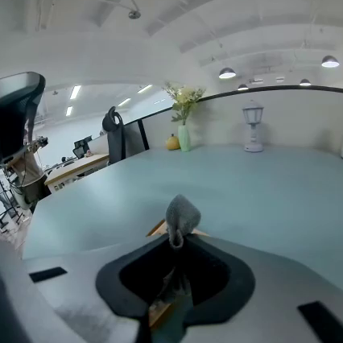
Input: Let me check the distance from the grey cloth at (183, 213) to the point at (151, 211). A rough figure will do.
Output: Approx. 6 in
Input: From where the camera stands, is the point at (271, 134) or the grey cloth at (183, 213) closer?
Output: The grey cloth at (183, 213)
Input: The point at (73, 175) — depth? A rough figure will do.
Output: Approx. 41 in
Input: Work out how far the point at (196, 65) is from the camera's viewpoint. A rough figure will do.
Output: Approx. 144 in
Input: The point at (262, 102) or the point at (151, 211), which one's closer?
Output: The point at (151, 211)
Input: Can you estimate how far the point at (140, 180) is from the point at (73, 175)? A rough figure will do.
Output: Approx. 43 in
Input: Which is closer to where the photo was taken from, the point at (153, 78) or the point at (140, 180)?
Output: The point at (140, 180)
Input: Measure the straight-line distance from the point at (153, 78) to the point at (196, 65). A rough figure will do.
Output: Approx. 92 in
